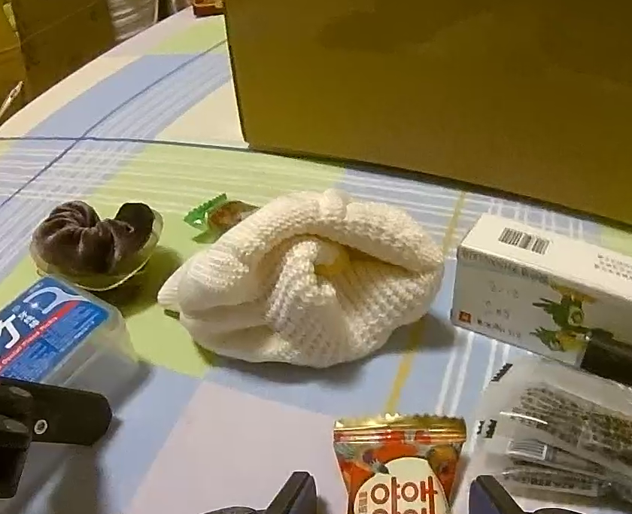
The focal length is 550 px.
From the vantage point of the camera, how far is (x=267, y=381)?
0.660ft

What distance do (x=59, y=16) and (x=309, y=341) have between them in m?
1.251

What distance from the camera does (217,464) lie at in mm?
174

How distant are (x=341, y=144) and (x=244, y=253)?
0.160 metres

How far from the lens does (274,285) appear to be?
7.04 inches

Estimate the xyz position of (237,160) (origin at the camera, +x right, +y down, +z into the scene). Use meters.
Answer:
(-0.049, -0.060, 0.344)

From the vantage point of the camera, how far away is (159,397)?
0.199 m

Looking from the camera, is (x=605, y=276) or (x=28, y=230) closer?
(x=605, y=276)

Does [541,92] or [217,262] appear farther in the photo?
[541,92]

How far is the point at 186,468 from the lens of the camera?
0.174m

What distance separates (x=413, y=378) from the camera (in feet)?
0.645

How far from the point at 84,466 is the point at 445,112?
0.228 m

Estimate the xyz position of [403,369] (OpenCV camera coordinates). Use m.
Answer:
(0.032, 0.041, 0.200)

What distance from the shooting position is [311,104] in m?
0.311

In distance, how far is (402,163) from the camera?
0.307 m

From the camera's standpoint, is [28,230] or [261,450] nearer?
[261,450]

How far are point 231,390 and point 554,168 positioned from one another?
187mm

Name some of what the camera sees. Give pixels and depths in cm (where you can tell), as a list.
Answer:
- white carton (615, 299): 17.2 cm
- clear packet (612, 442)
